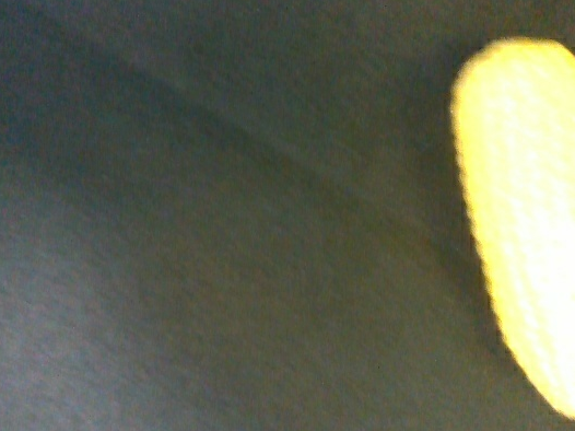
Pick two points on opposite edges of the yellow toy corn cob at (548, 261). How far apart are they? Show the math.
Physical size ≈ 9.6 cm
Endpoints: (517, 38), (570, 417)
Size in pixels = √((570 − 517)² + (417 − 38)²) = 383 px
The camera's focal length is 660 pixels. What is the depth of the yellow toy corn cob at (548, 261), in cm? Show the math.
Depth = focal length × physical size / size in pixels = 660 × 9.6 / 383 = 16.5 cm
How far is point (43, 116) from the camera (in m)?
0.189
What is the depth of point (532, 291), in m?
0.160
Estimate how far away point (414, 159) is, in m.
0.186
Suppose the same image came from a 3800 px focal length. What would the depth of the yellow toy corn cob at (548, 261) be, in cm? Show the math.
Depth = focal length × physical size / size in pixels = 3800 × 9.6 / 383 = 95.2 cm
